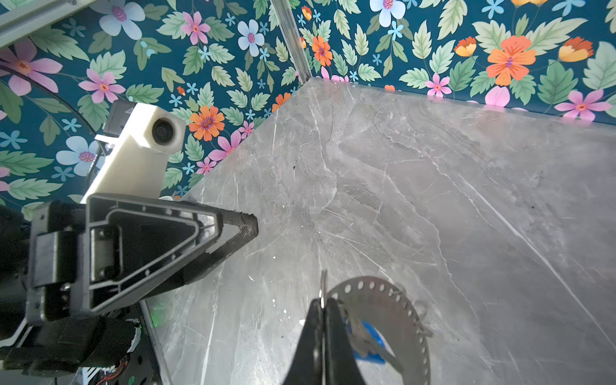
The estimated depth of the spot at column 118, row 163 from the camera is 0.149 m.
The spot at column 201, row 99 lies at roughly 0.618 m from the camera.
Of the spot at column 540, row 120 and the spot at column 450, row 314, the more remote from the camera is the spot at column 540, row 120.
